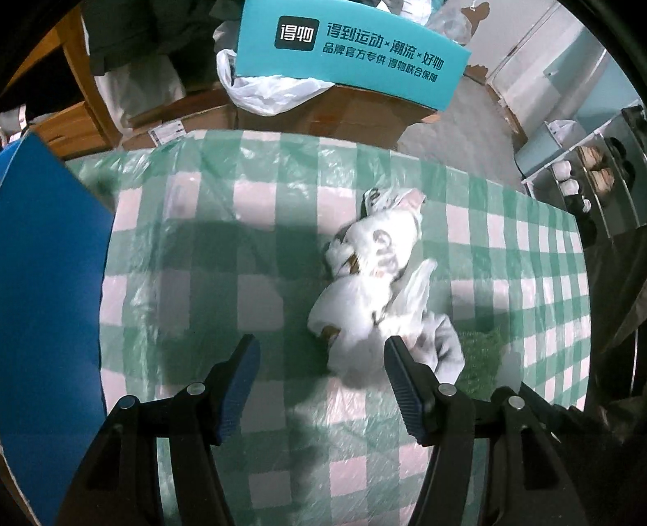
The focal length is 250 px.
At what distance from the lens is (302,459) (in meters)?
0.14

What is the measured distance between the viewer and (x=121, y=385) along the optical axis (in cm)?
11.4

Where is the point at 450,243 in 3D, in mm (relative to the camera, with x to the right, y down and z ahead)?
(114, -19, 207)

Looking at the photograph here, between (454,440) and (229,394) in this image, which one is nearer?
(454,440)

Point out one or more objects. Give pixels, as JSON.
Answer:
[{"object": "shoe rack", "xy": [589, 178]}]

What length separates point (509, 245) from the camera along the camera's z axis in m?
0.23

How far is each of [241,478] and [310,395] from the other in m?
0.08

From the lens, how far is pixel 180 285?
136 mm

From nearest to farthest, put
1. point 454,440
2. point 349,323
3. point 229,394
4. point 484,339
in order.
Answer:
point 454,440, point 229,394, point 349,323, point 484,339

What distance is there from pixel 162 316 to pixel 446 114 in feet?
3.90

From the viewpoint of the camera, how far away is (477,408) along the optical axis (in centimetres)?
6.5

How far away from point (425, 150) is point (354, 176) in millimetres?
726

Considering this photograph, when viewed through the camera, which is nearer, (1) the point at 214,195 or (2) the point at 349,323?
(2) the point at 349,323

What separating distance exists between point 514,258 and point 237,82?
0.42 m

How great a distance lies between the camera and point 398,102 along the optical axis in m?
0.35

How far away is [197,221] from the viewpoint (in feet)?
0.48

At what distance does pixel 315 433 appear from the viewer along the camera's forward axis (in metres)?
0.14

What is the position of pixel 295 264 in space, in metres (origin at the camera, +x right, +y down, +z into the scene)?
(-0.018, 0.001, 0.168)
